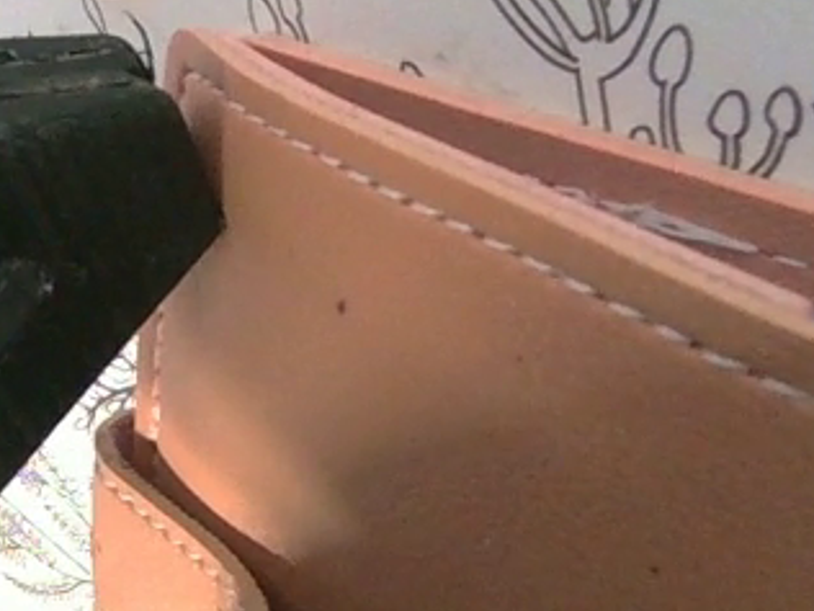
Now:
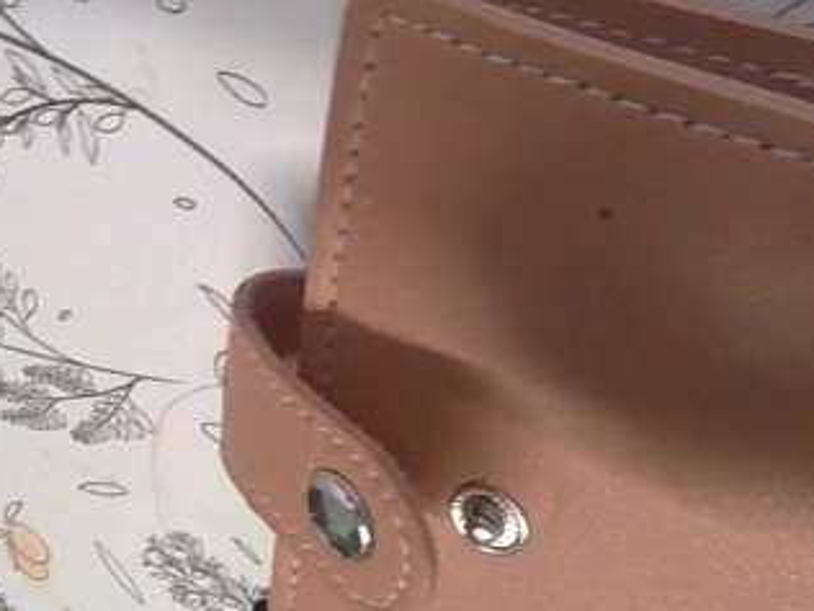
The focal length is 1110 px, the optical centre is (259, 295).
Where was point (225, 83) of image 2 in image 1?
hidden
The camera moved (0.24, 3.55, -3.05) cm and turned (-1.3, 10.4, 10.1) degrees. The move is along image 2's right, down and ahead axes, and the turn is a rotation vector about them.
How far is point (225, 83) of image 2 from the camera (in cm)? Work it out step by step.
Match in image 1: hidden, so can't triangulate
Depth ≈ 13.2 cm
